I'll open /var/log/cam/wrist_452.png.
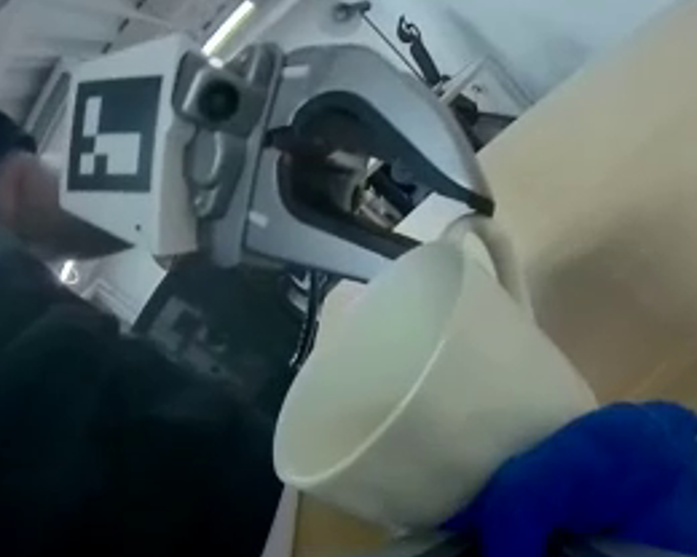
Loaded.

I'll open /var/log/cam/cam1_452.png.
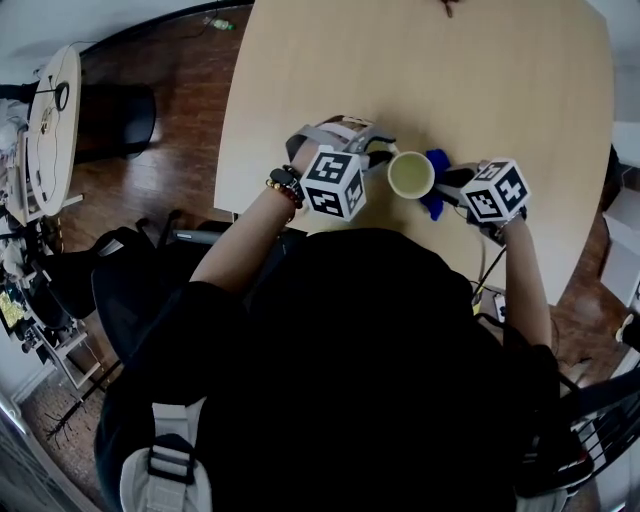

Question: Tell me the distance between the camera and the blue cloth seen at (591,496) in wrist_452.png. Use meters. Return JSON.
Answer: {"estimate_m": 0.079}

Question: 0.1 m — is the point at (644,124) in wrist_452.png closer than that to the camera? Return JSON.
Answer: {"estimate": false}

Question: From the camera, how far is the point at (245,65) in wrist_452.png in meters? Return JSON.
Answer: {"estimate_m": 0.156}

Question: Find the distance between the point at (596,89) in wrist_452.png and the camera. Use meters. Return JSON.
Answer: {"estimate_m": 0.357}

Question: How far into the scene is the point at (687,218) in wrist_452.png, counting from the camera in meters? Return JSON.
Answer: {"estimate_m": 0.148}

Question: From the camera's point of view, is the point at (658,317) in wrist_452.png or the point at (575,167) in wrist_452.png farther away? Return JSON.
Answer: {"estimate": "point at (575,167) in wrist_452.png"}

